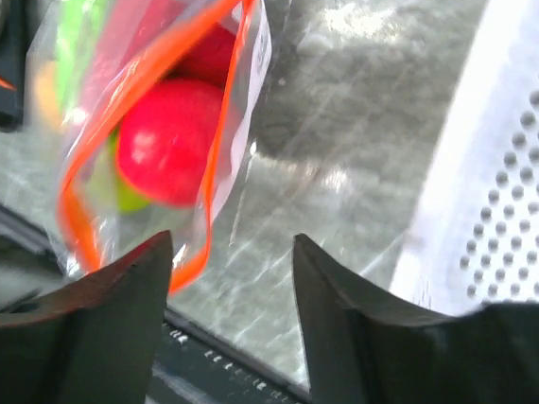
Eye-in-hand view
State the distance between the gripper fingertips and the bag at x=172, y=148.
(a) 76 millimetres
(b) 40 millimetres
a
